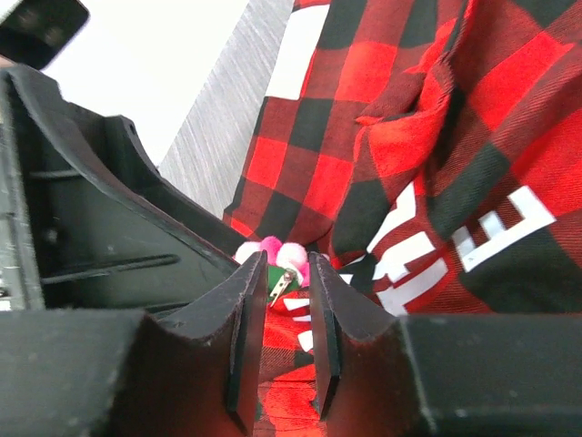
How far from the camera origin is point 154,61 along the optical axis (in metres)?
0.424

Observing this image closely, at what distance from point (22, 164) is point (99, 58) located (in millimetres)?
345

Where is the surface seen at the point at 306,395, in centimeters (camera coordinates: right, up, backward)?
(0.8, -10.0, -20.0)

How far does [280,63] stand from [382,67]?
112 millimetres

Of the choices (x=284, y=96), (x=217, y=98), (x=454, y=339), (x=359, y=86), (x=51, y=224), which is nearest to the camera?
(x=454, y=339)

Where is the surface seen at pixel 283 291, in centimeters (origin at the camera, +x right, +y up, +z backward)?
(-0.5, -3.8, -18.4)

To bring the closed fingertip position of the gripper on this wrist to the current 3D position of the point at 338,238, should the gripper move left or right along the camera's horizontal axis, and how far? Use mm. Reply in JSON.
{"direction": "right", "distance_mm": 27}

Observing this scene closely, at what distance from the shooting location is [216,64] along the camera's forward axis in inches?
15.14

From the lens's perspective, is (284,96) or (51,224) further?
(284,96)

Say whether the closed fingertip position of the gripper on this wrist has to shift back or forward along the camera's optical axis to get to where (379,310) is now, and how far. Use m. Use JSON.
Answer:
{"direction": "back", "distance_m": 0.065}

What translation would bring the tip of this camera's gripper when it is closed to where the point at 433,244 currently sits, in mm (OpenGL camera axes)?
(63, 7, -2)

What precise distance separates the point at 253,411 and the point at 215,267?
0.203 feet

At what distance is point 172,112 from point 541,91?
42.3 cm

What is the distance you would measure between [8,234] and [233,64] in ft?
0.939

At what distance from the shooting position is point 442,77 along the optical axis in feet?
0.500

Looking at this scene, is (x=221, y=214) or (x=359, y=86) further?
(x=221, y=214)

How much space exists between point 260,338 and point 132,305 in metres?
0.062

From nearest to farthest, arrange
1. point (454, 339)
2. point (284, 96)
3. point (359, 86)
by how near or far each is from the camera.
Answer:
1. point (454, 339)
2. point (359, 86)
3. point (284, 96)

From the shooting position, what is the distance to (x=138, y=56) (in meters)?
0.414

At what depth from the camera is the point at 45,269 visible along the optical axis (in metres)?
0.133

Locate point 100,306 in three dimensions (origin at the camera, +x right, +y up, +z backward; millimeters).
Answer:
(-80, -37, -147)

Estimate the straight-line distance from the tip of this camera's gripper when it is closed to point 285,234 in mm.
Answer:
97

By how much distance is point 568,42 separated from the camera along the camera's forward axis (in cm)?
13.8

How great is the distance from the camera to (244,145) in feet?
1.038

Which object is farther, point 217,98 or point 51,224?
point 217,98

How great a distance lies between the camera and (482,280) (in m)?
0.142

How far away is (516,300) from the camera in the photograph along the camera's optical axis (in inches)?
5.26
